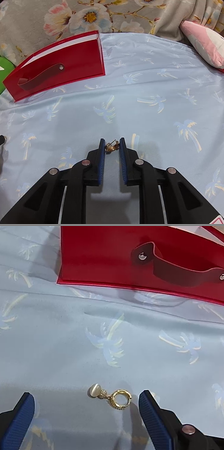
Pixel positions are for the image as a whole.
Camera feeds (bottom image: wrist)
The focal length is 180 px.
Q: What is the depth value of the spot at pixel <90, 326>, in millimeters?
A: 168 millimeters
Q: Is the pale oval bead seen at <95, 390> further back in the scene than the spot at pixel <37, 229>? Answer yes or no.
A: no
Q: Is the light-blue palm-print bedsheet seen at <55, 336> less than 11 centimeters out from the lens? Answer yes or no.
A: no
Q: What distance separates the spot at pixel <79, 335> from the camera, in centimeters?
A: 16.0 centimeters
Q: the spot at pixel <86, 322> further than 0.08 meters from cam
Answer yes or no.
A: yes
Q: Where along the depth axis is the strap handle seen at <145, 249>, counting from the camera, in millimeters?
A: 190 millimeters
